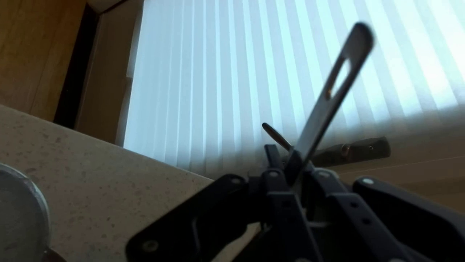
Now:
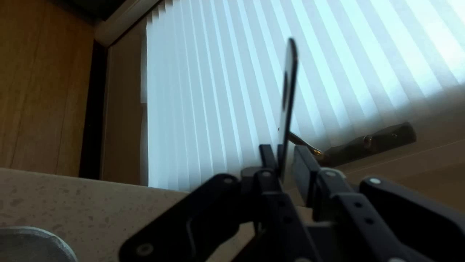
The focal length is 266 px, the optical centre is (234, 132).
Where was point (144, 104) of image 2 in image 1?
[130, 78]
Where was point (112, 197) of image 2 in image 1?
[92, 152]
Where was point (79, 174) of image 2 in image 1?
hidden
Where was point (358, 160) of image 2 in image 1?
[333, 166]
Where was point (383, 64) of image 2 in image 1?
[372, 79]
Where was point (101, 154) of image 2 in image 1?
[75, 122]
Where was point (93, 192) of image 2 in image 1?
[73, 143]
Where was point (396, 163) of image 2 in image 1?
[369, 173]
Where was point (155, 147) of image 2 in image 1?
[134, 124]
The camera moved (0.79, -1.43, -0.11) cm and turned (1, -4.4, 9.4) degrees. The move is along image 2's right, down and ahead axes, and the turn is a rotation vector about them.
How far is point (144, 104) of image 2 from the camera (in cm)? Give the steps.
Match in image 1: (130, 78)
Lens distortion: small
Without the rotation = (130, 78) rotated by (-1, 4.4, -9.4) degrees = (146, 100)
Disparity in y = 100 - 104 = -4 px, too small to triangulate
Depth by eye: about 102.8 cm
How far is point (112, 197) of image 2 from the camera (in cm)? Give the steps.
Match in image 1: (92, 152)
Lens distortion: small
Without the rotation = (92, 152) rotated by (-1, 4.4, -9.4) degrees = (122, 176)
Disparity in y = 176 - 197 = -21 px
Pixels from centre = 176 - 132 = 44 px
Depth = (focal length * move down - pixels from centre * move ahead) / disparity = (266 * (-1.43) - 44 * (-0.11)) / (-21) = (-380.38 - (-4.84)) / (-21) = -375.54 / (-21) = 17.9 cm
